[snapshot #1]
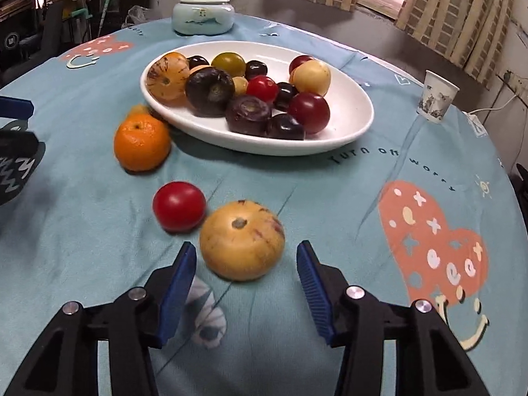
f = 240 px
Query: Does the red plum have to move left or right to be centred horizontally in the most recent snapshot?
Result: right
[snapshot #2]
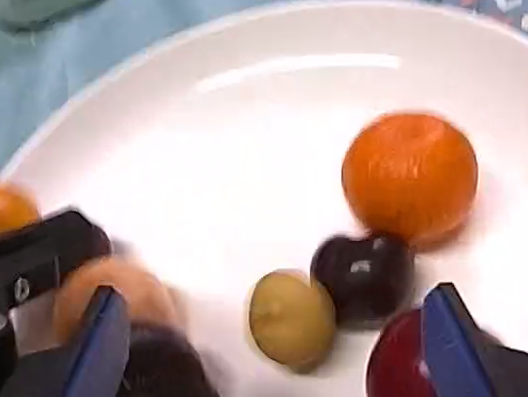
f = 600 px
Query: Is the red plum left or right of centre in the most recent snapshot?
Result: right
